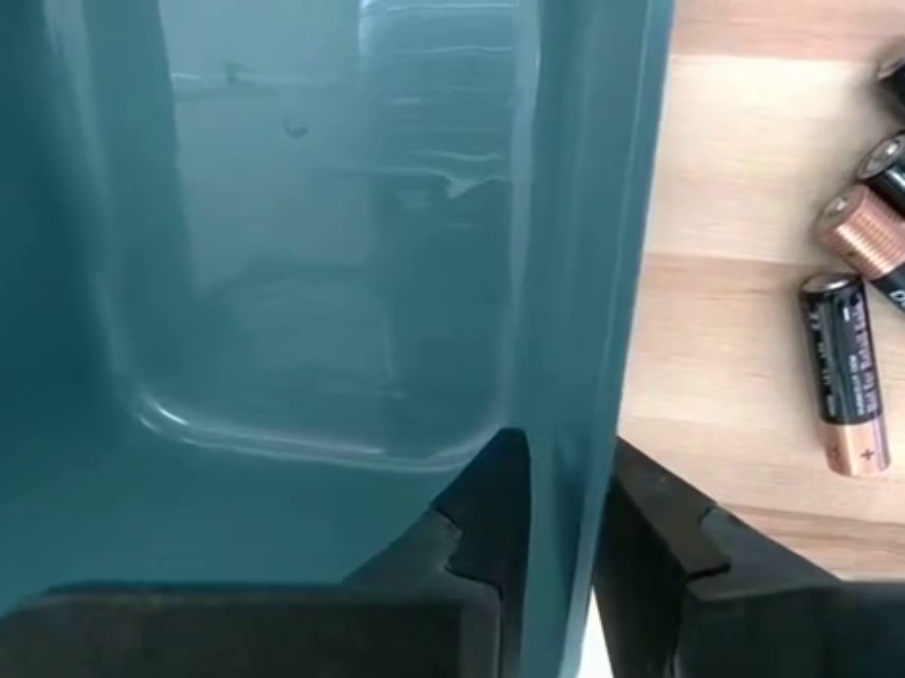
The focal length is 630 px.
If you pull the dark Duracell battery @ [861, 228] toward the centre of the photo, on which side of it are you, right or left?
Left
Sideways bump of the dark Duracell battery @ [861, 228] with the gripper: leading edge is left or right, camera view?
Right
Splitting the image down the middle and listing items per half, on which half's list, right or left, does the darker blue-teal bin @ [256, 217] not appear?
Right
